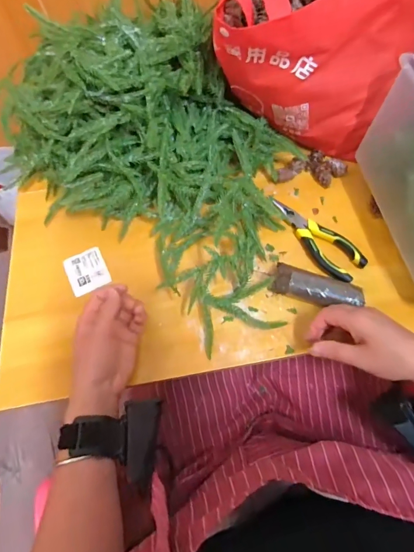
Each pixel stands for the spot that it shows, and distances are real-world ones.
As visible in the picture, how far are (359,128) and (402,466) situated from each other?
431mm

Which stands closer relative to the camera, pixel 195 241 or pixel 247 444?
pixel 247 444

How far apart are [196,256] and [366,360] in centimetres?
24.4

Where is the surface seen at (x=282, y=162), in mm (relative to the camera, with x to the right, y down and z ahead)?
(121, -182, 567)

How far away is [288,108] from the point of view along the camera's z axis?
0.472 m

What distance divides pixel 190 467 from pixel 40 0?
746 millimetres

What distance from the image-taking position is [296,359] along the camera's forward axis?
0.488 meters

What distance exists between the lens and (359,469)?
28.4 cm

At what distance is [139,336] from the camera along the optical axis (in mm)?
448

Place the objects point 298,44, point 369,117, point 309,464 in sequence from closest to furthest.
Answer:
point 309,464 < point 298,44 < point 369,117

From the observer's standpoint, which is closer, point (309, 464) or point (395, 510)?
point (395, 510)

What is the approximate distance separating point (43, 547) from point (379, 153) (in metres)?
0.550

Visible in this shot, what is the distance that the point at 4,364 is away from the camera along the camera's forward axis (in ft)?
1.473

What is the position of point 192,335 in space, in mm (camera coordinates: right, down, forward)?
(-17, 71, 458)

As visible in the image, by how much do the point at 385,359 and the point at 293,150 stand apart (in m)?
0.314

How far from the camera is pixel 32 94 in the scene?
493mm

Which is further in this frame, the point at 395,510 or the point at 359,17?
the point at 359,17

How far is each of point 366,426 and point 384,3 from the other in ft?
1.644

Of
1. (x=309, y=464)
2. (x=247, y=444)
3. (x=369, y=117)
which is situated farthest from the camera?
(x=369, y=117)

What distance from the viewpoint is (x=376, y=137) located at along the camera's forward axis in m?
0.469

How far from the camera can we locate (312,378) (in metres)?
0.476

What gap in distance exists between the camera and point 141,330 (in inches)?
17.60

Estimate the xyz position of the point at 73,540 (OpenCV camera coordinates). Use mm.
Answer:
(-110, 218, 336)
